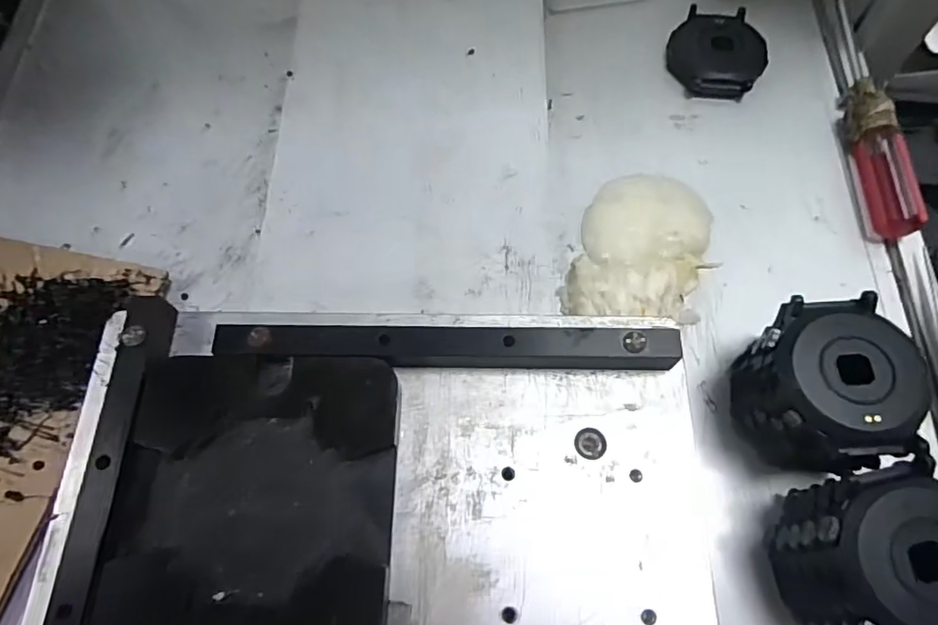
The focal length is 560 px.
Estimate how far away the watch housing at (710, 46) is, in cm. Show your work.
Endpoints: (664, 54), (768, 53)
Real size ~ 5.3 cm
Size in the image = sqrt((768 - 664)**2 + (54 - 53)**2) = 104 px
Distance = focal length * real size / size in the image = 560 * 5.3 / 104 = 28.5 cm
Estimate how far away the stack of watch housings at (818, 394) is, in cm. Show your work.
Endpoints: (729, 385), (932, 386)
Real size ~ 7.4 cm
Size in the image = sqrt((932 - 729)**2 + (386 - 385)**2) = 203 px
Distance = focal length * real size / size in the image = 560 * 7.4 / 203 = 20.4 cm
